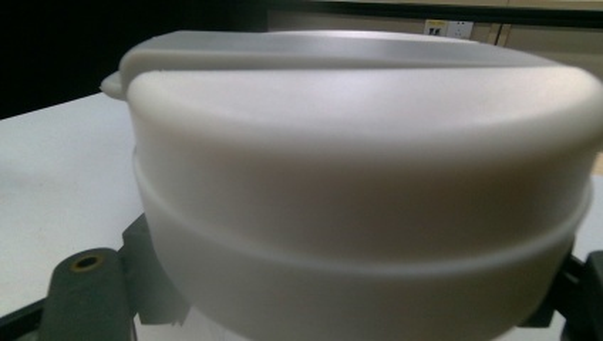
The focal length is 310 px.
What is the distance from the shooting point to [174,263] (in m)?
0.070

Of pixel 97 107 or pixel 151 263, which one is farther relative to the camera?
pixel 97 107

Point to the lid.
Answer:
[356,142]

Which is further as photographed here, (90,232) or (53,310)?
(90,232)

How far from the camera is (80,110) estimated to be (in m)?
0.420

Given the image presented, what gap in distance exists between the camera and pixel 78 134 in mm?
353

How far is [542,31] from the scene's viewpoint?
1106 millimetres

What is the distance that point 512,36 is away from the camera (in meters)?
1.154

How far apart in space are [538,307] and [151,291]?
9.6cm

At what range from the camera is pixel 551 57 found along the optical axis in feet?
3.716

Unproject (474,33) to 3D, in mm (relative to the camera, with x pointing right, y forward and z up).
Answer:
(679, 1203, 537)

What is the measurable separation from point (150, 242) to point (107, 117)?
398 mm

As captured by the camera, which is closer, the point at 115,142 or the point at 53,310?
the point at 53,310

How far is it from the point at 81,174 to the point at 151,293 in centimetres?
26.5

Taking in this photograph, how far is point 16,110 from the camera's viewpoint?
2.289 ft

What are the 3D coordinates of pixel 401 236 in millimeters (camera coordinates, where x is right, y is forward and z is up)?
(18, 56, -12)

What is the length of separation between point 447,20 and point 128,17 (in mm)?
1129

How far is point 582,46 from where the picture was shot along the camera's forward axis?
107.2 cm
